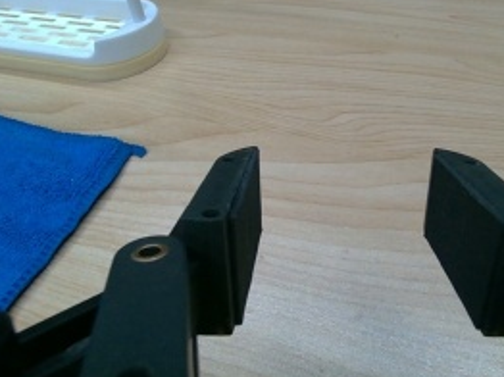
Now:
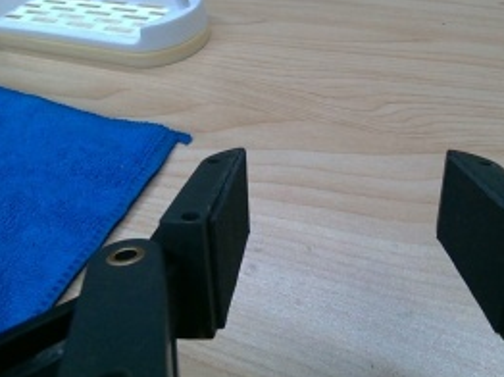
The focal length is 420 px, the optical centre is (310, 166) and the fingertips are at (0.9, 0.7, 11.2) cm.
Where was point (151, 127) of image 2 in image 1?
[104, 140]
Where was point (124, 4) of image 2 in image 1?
[79, 18]
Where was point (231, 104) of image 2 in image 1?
[187, 117]
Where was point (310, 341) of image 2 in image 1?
[261, 348]
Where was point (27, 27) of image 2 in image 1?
out of view
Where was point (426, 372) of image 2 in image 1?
[373, 373]
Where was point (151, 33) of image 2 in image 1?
[105, 47]
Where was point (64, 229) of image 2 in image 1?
[10, 246]
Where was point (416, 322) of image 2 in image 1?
[365, 325]
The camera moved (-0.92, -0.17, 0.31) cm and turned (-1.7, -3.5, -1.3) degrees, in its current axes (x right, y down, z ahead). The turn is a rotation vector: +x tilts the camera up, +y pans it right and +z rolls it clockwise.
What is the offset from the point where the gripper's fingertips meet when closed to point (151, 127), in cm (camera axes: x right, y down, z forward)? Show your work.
In image 1: (104, 140)
Lens distortion: small
With the camera's turn undone = (104, 140) rotated by (1.7, 3.5, 1.3) degrees = (135, 124)
Disparity in x = 135 - 151 = -16 px
Pixels from centre = 135 - 310 = -175 px
Depth = (focal length * move right - pixels from centre * move ahead) / disparity = (420 * (-0.92) - (-175) * 0.31) / (-16) = (-386.4 - (-54.25)) / (-16) = -332.15 / (-16) = 20.8 cm
Right of the camera = (x - centre x) * depth / focal length = (151 - 310) * 20.8 / 420 = -7.9 cm
Down from the camera = (y - centre y) * depth / focal length = (127 - 166) * 20.8 / 420 = -1.9 cm
Offset = (right, down, depth) - fingertips = (-7.9, -1.9, 20.8) - (0.9, 0.7, 11.2) = (-8.8, -2.6, 9.6) cm
Would the fingertips close on that exact spot? no
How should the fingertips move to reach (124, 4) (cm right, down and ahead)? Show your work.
In image 1: (79, 18)
Lens distortion: small
With the camera's turn undone = (79, 18) rotated by (1.7, 3.5, 1.3) degrees = (113, 4)
Disparity in x = 113 - 124 = -11 px
Pixels from centre = 113 - 310 = -197 px
Depth = (focal length * move right - pixels from centre * move ahead) / disparity = (420 * (-0.92) - (-197) * 0.31) / (-11) = (-386.4 - (-61.07)) / (-11) = -325.33 / (-11) = 29.6 cm
Right of the camera ≈ -13.2 cm
Down from the camera ≈ -11.5 cm
Offset = (right, down, depth) - fingertips = (-13.2, -11.5, 29.6) - (0.9, 0.7, 11.2) = (-14.1, -12.2, 18.4) cm
Would the fingertips close on that exact spot? no
